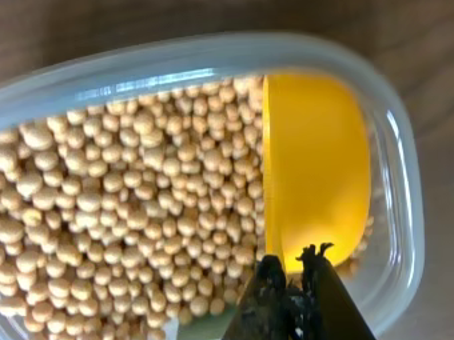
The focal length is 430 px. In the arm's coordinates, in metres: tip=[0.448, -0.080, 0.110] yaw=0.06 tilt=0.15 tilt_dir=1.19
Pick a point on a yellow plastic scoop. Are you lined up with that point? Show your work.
Yellow plastic scoop: at (317, 139)
Where the gripper would land: (274, 196)
Gap right in the picture ≈ 0.014 m
Gap up in the picture ≈ 0.019 m
Picture right, in the arm's axes = (cos(yaw), sin(yaw)) = (cos(0.06), sin(0.06)) = (0.998, 0.060)
Picture up, in the arm's axes = (-sin(yaw), cos(yaw)) = (-0.060, 0.998)
Move = gap right · picture right + gap up · picture up = 0.014 · (0.998, 0.060) + 0.019 · (-0.060, 0.998) = (0.013, 0.020) m
Goal = tip + move = (0.448, -0.080) + (0.013, 0.020) = (0.461, -0.060) m
Length of the move = √(0.013² + 0.020²) = 0.024 m
Lined up (within 0.02 m)? 0.024 ≥ 0.02, so no
